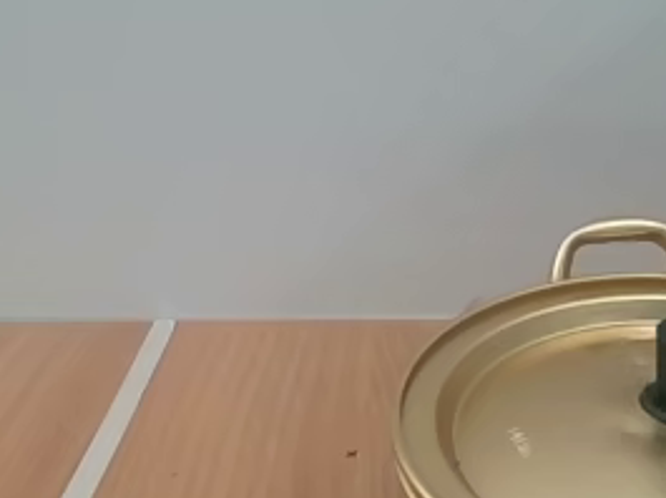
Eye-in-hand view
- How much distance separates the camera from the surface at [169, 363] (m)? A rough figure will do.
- 0.47 metres
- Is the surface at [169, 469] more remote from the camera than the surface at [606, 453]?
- Yes
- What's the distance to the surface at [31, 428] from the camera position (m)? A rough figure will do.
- 0.42 metres
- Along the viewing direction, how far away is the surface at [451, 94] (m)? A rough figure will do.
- 0.44 metres
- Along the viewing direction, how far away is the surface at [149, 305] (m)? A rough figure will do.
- 0.51 metres
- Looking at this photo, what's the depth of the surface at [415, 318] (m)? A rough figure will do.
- 0.49 metres
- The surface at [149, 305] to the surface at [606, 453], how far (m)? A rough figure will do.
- 0.30 metres
